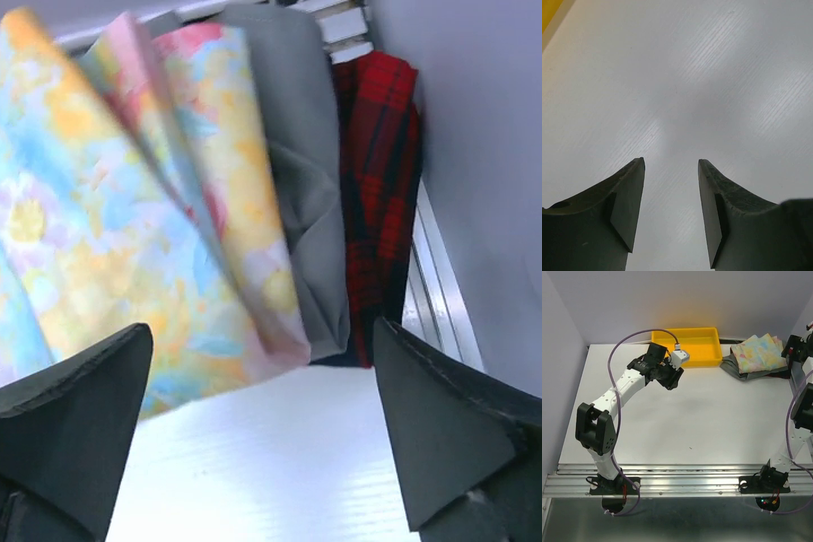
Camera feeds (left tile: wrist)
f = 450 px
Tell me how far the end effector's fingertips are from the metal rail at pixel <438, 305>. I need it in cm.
18.3 centimeters

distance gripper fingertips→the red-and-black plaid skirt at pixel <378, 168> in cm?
15.4 centimeters

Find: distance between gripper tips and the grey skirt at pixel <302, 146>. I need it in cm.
12.6 centimeters

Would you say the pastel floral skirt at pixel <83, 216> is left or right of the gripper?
Left

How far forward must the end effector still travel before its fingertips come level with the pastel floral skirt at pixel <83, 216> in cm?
7.0 centimeters

